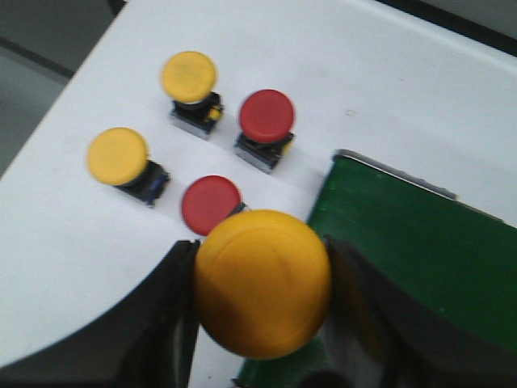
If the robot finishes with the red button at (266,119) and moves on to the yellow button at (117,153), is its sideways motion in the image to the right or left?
Left
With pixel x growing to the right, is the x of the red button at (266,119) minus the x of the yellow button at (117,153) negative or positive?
Positive
